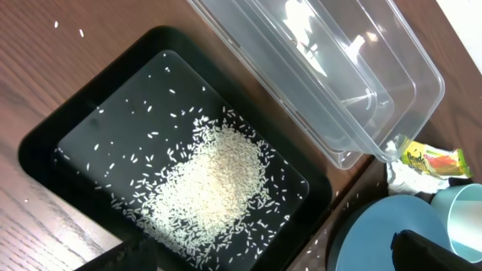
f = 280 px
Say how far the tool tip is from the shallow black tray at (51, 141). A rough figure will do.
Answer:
approximately 27 cm
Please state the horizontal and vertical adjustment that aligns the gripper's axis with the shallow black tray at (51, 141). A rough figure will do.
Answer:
21 cm left and 3 cm down
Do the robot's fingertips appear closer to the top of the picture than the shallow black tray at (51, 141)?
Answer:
no
